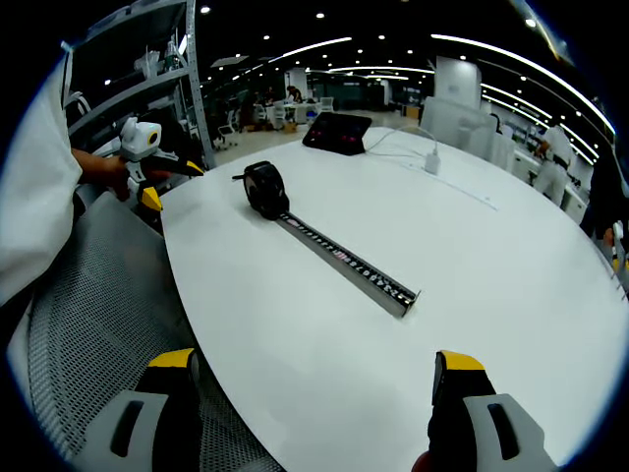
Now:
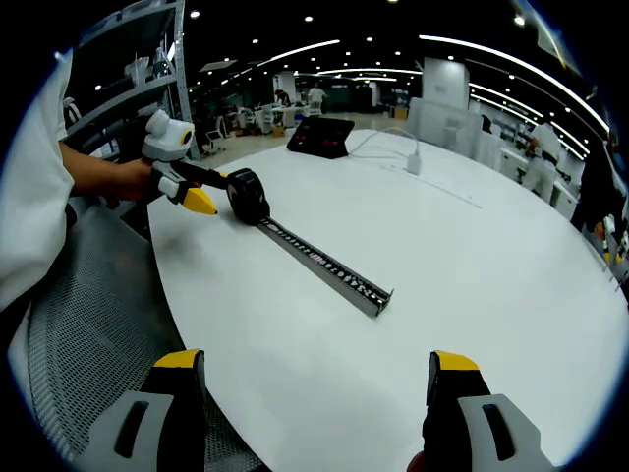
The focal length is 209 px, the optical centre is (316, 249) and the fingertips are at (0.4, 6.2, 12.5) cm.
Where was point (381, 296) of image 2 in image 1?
[408, 296]
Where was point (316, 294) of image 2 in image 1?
[338, 292]
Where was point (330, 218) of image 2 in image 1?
[352, 215]
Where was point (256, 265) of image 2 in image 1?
[274, 260]
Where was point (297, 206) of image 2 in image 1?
[317, 202]
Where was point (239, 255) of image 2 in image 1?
[257, 250]
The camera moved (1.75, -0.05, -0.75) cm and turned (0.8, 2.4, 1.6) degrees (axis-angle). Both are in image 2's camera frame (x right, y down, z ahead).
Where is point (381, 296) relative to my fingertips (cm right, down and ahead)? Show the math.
Same point in image 1: (408, 296)
Lens distortion: too large to triangulate
Estimated depth ≈ 20.4 cm
Right of the camera ≈ 6.7 cm
Down from the camera ≈ 4.8 cm
From the fingertips = (right, down, depth) - fingertips = (6.7, 4.8, 20.4) - (0.4, 6.2, 12.5) = (6.3, -1.4, 7.9) cm
Is that point where the fingertips would close? no
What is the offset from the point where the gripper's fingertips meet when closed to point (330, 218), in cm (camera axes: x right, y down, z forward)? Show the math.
Same point in image 1: (352, 215)
Lens distortion: small
Without the rotation = (352, 215) rotated by (-0.8, -2.4, -1.6) degrees = (342, 217)
Disparity in x = 342 - 330 = 12 px
Pixels from centre = 342 - 316 = 26 px
Depth = (focal length * move right - pixels from centre * move ahead) / disparity = (209 * 1.75 - 26 * (-0.75)) / 12 = (365.75 - (-19.5)) / 12 = 385.25 / 12 = 32.1 cm
Right of the camera = (x - centre x) * depth / focal length = (330 - 316) * 32.1 / 209 = 2.2 cm
Down from the camera = (y - centre y) * depth / focal length = (218 - 249) * 32.1 / 209 = -4.8 cm
From the fingertips = (right, down, depth) - fingertips = (2.2, -4.8, 32.1) - (0.4, 6.2, 12.5) = (1.8, -11.0, 19.6) cm
Is that point where the fingertips would close? no
